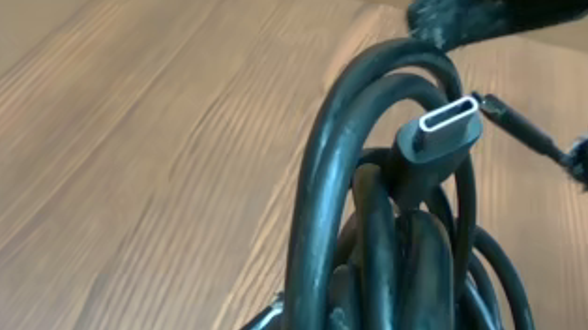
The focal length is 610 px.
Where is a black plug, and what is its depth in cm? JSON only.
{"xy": [437, 137], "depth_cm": 10.3}
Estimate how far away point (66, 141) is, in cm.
68.1
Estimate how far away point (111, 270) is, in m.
0.565
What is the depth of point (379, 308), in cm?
7.6
